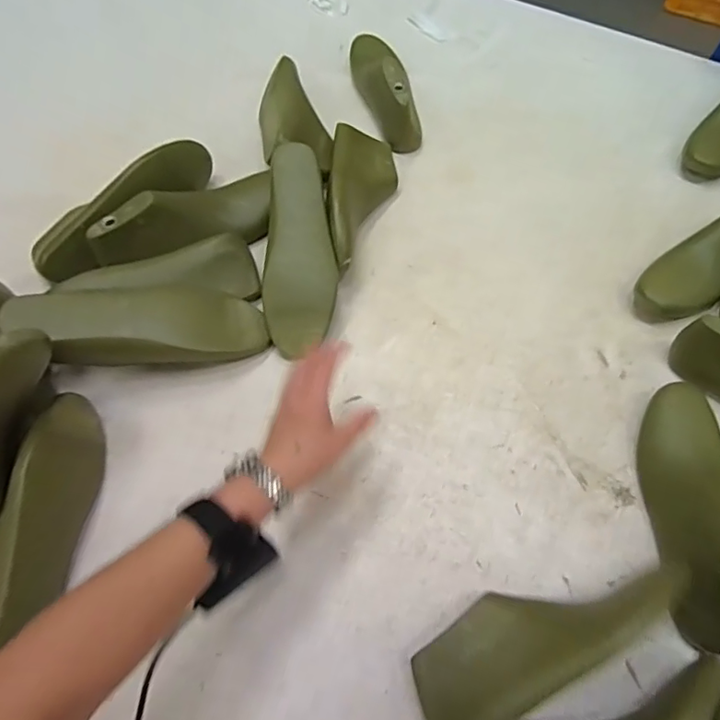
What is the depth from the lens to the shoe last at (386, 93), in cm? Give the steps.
Opposite edges: (359, 34), (417, 150)
Actual span across the view ≈ 19.6 cm
Apparent span = √((417 - 359)² + (150 - 34)²) = 130 px
Focal length ≈ 520 px
Depth = focal length × actual span / apparent span = 520 × 19.6 / 130 = 78.4 cm
